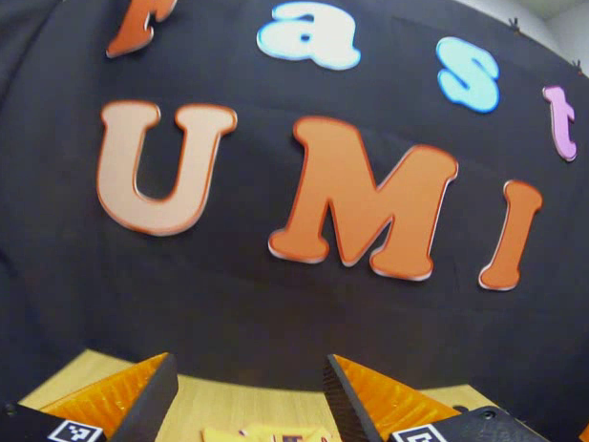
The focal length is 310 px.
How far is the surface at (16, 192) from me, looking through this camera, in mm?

Depth: 505 millimetres.

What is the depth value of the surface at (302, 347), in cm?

Close to 64.6 centimetres.

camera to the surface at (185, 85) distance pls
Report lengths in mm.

The depth is 553 millimetres.

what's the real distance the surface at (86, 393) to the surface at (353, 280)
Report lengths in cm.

Straight line: 59.9 centimetres.

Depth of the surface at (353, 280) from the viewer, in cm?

I'd estimate 63.9 centimetres.

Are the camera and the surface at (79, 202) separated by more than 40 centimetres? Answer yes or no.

yes

